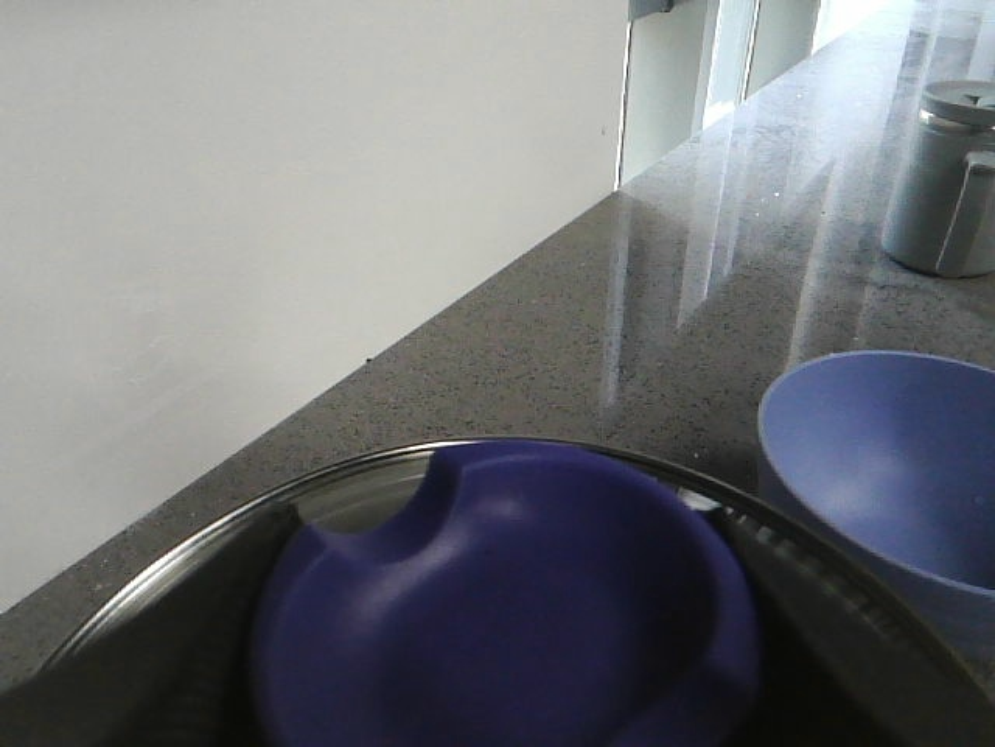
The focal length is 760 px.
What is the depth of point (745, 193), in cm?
74.0
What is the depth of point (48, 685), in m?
0.07
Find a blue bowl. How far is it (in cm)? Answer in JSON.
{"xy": [548, 603], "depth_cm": 10.6}
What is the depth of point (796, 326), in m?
0.54
